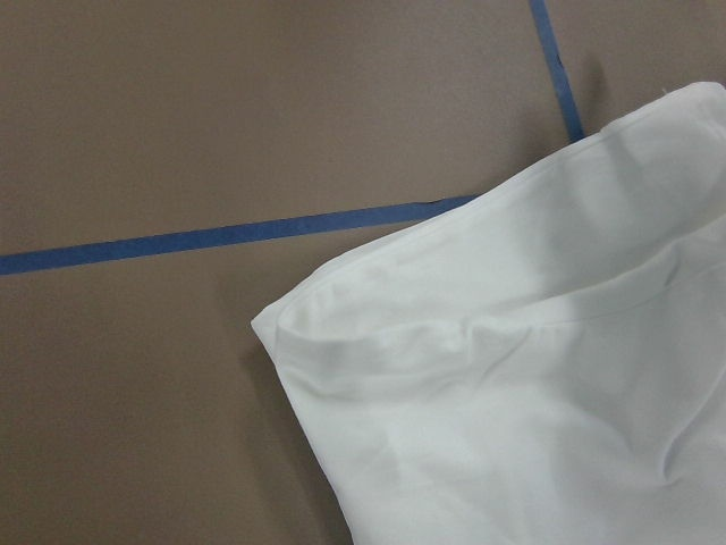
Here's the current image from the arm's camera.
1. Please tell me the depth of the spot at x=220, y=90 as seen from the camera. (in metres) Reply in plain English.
Looking through the camera, the spot at x=220, y=90 is about 0.29 metres away.
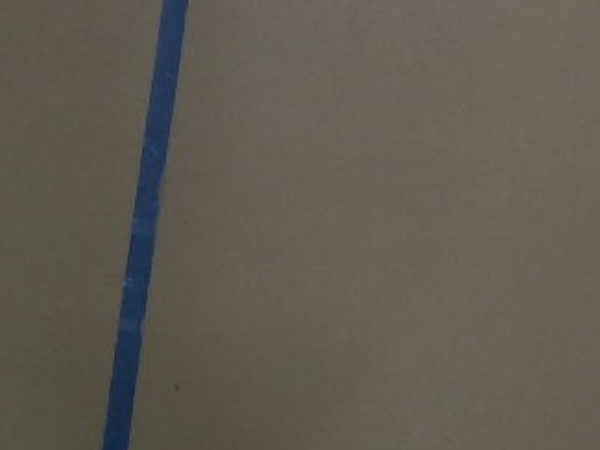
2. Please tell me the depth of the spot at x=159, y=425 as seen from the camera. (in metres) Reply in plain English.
Looking through the camera, the spot at x=159, y=425 is about 0.33 metres away.
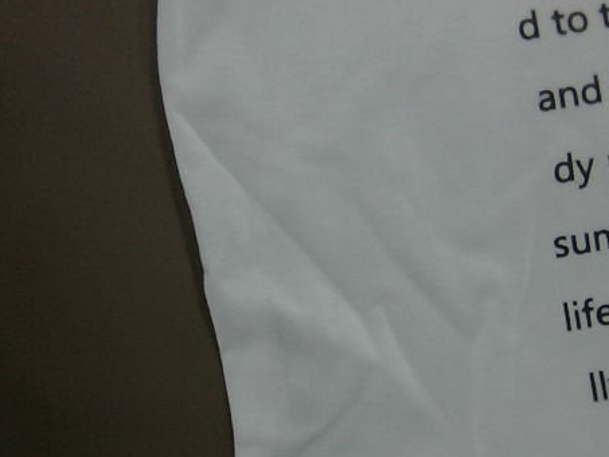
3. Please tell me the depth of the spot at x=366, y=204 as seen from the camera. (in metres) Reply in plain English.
Looking through the camera, the spot at x=366, y=204 is about 0.19 metres away.
